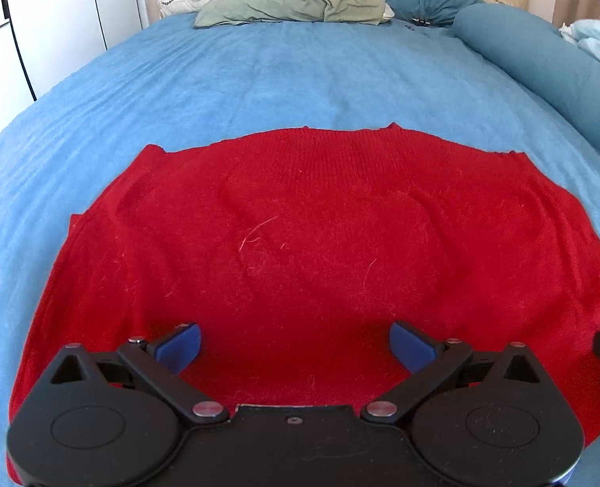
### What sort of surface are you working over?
I'm working over a bed.

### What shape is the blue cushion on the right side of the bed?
It is long and rounded, like a cylinder.

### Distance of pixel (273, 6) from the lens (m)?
0.702m.

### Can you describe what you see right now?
I see a red knitted garment spread out on a blue-covered bed, with pillows at the far end and my black gripper in front.

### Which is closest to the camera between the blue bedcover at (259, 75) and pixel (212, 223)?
Pixel (212, 223).

